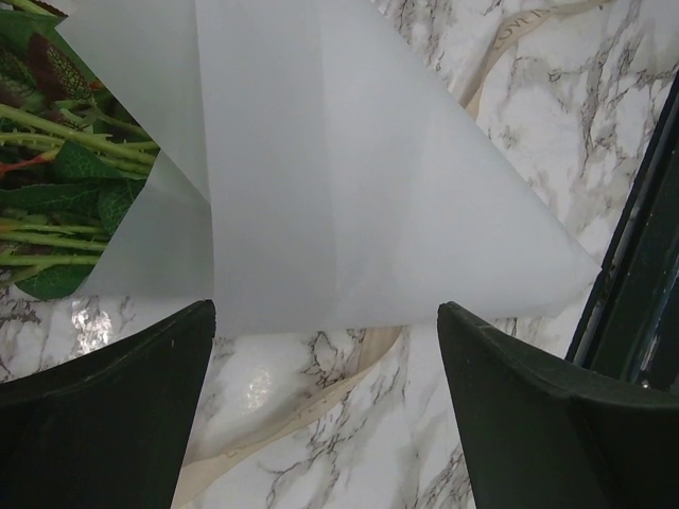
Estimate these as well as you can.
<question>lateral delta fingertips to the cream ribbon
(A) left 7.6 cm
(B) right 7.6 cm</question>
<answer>A</answer>
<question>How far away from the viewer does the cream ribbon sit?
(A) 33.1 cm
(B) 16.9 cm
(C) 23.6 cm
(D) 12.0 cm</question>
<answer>C</answer>
